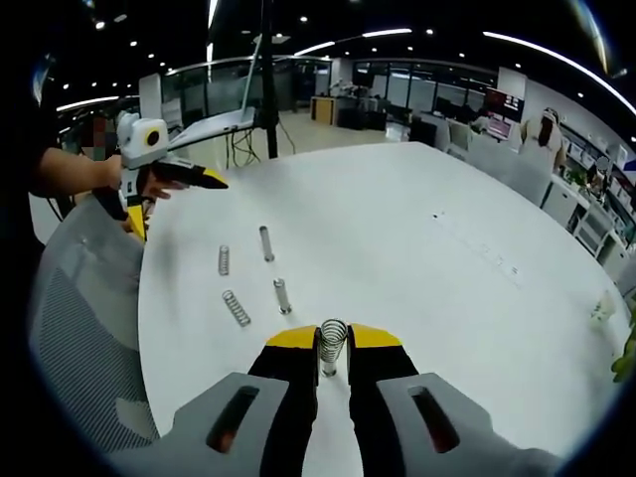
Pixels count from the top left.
If you stretched a string from the spot at (x=332, y=292) straight to the spot at (x=416, y=69), how long would it be?
591.9 centimeters.
How far is the spot at (x=407, y=65) from where the picture was taken?
382.3 centimeters.
Where along the depth axis is the spot at (x=339, y=202), counting from the camera?
44.5 centimeters.
How far away from the viewer does the spot at (x=381, y=247) sit?
33.6 centimeters.
Estimate how far from the lens the spot at (x=332, y=292) is.
26.6 centimeters.
